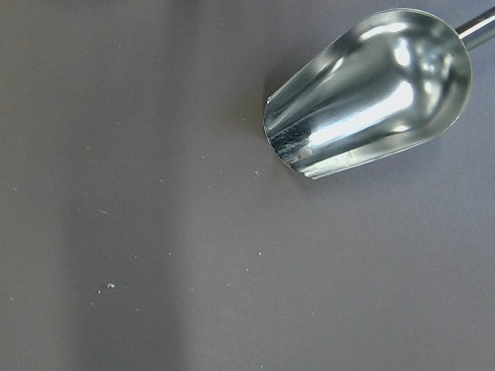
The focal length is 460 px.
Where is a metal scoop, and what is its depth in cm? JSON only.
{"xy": [370, 96], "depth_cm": 34.1}
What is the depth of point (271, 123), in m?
0.354
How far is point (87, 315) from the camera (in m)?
0.361
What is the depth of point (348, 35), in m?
0.332
